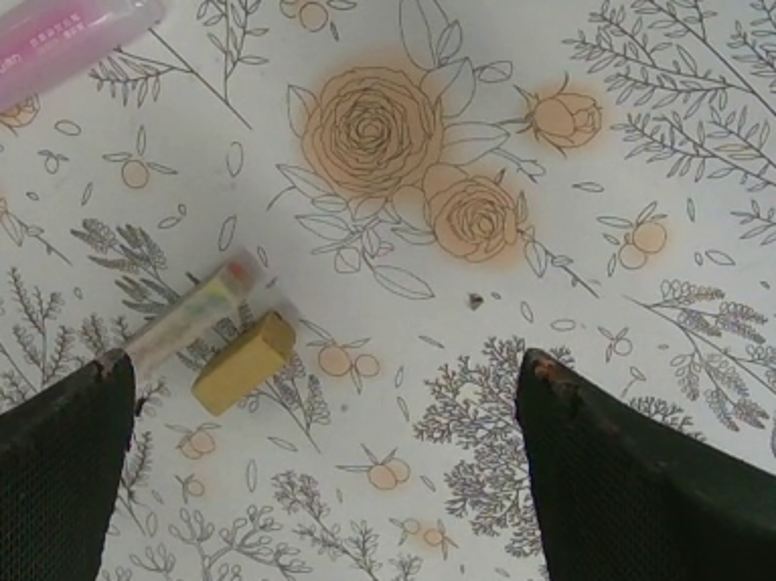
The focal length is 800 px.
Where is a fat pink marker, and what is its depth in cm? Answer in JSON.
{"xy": [102, 3], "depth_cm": 22.5}
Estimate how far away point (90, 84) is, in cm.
24.7
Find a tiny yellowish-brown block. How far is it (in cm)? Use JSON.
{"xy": [260, 351], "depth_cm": 24.7}
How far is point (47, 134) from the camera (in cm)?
25.5
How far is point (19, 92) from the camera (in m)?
0.24
